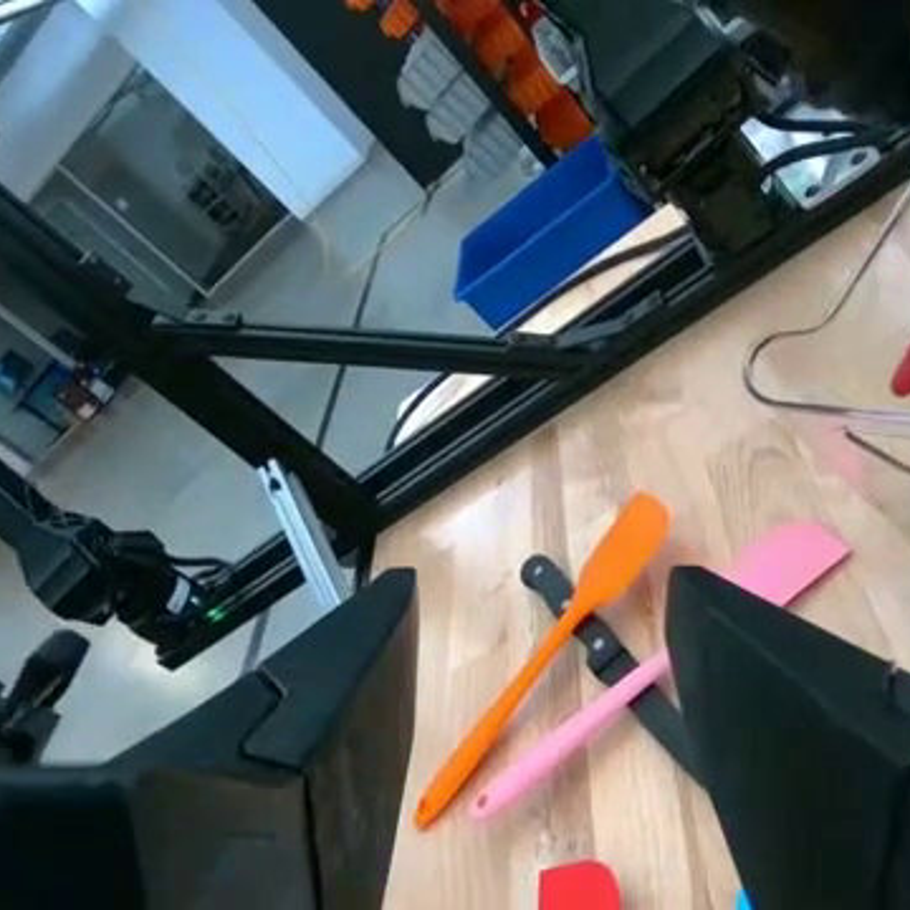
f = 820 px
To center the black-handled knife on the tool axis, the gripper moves 6.2 cm right and 17.2 cm down.
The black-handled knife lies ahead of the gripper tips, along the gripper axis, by 23.6 cm.
